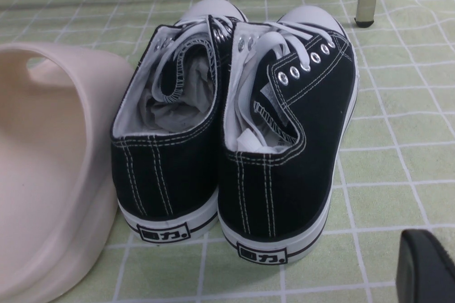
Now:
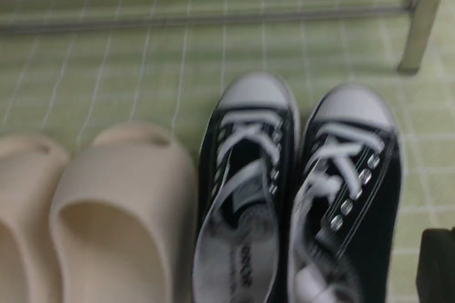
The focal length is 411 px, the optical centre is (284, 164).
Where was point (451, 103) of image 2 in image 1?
[404, 44]
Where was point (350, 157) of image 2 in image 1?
[302, 38]
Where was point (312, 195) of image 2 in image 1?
[260, 48]
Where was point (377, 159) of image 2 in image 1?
[329, 46]
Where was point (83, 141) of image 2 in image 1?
hidden
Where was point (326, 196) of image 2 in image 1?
[274, 52]
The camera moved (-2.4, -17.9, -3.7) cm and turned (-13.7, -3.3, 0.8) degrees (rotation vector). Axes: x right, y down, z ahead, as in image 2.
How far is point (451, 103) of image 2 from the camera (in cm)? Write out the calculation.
Match in image 1: (404, 44)
Lens distortion: small
Without the rotation = (404, 44) rotated by (13.7, 3.3, -0.8) degrees = (442, -79)
Parallax in y = -79 - 103 = -182 px
Pixels from centre = -79 - 164 = -243 px
Depth = (focal length × move down - pixels from centre × move ahead) / parallax = (411 × (-17.9) - (-243) × (-3.7)) / (-182) = (-7356.9 - 899.1) / (-182) = -8256 / (-182) = 45.4 cm
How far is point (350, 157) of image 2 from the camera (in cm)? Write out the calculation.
Match in image 1: (302, 38)
Lens distortion: small
Without the rotation = (302, 38) rotated by (13.7, 3.3, -0.8) degrees = (327, -82)
Parallax in y = -82 - 157 = -239 px
Pixels from centre = -82 - 164 = -246 px
Depth = (focal length × move down - pixels from centre × move ahead) / parallax = (411 × (-17.9) - (-246) × (-3.7)) / (-239) = (-7356.9 - 910.2) / (-239) = -8267.1 / (-239) = 34.6 cm
